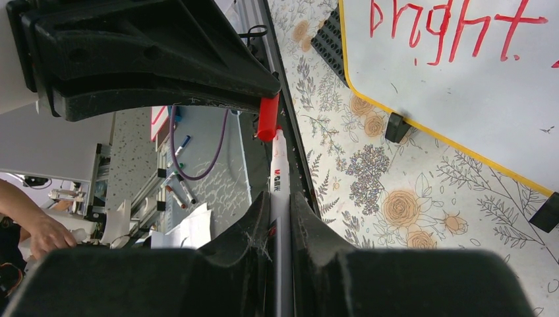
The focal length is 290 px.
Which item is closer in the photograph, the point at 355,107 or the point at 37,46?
the point at 37,46

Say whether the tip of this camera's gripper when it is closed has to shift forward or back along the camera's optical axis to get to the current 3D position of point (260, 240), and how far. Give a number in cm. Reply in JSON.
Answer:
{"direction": "back", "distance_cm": 6.1}

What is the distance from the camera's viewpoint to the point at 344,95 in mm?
400

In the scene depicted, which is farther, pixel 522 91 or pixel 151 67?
pixel 522 91

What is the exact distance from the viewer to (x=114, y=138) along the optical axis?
2.245 m

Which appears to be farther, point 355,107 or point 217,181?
point 217,181

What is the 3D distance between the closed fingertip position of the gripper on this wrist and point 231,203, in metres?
0.420

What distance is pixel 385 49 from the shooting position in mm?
275

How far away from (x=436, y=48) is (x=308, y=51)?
11.07 inches

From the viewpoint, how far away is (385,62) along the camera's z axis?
0.925 ft

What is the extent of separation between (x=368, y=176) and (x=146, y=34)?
277 mm

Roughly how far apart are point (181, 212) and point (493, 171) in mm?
648

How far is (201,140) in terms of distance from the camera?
28.27 inches

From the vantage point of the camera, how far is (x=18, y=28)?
122 mm

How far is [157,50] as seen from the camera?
14.5cm

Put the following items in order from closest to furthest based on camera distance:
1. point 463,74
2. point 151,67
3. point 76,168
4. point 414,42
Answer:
point 151,67 → point 463,74 → point 414,42 → point 76,168

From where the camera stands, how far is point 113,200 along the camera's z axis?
79.20 inches

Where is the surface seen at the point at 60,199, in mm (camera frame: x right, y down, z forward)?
(-1598, 274, 2036)

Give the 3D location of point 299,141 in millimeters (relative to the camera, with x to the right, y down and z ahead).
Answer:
(27, -32, 453)

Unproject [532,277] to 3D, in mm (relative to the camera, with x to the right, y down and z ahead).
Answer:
(195, 90, 220)

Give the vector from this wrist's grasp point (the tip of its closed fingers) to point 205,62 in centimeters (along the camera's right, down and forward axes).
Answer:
(-4.3, -7.6, 1.5)

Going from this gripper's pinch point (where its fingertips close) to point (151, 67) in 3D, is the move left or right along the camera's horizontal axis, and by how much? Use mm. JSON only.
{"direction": "left", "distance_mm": 68}

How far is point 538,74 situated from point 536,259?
144mm

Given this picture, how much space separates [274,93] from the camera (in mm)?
186

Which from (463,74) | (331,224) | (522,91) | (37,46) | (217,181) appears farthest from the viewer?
(217,181)

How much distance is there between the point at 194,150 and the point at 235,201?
0.853 feet

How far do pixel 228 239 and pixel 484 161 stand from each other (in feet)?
0.785
